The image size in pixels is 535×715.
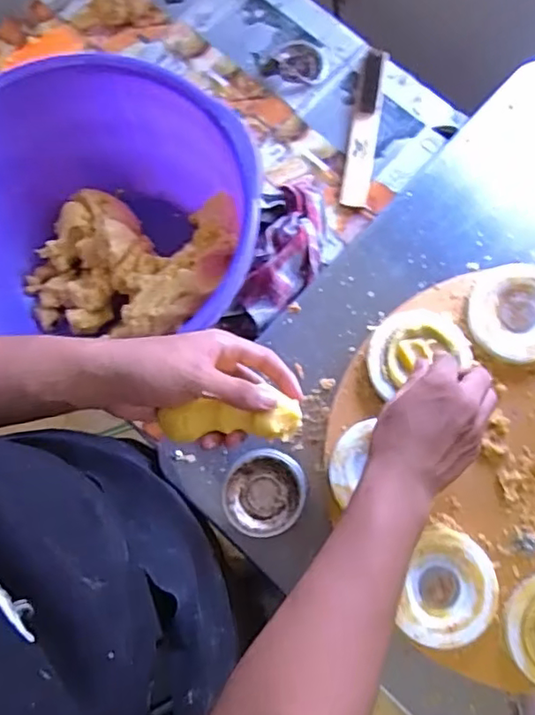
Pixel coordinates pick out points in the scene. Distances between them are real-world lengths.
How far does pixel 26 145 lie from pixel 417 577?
2.050 feet

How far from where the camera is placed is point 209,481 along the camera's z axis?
609 millimetres

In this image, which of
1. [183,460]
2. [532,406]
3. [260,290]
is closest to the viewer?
[532,406]

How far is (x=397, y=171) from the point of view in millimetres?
749

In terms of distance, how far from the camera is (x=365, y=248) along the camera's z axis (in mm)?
661

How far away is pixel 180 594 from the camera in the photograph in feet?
1.40

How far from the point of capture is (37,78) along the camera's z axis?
2.108ft

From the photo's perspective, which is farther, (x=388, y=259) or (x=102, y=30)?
(x=102, y=30)

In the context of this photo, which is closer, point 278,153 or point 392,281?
point 392,281

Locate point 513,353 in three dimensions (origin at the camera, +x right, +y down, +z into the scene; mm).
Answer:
(245, -4, 557)

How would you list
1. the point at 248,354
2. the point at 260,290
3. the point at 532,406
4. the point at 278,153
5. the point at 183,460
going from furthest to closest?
the point at 278,153
the point at 260,290
the point at 183,460
the point at 532,406
the point at 248,354

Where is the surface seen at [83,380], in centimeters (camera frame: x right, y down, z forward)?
(-13.1, 1.8, 43.9)

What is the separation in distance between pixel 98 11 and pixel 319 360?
0.58 meters

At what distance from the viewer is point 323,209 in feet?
2.43

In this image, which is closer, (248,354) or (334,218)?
(248,354)

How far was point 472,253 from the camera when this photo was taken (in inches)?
25.53

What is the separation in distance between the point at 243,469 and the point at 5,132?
0.45 metres

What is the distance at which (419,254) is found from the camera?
25.75 inches

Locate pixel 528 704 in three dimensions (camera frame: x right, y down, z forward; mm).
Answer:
(224, 297, 469)

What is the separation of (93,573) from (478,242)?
52.6 cm

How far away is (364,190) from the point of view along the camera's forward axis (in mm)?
742

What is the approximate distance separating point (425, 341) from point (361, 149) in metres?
0.32

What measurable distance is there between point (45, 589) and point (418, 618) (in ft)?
1.13
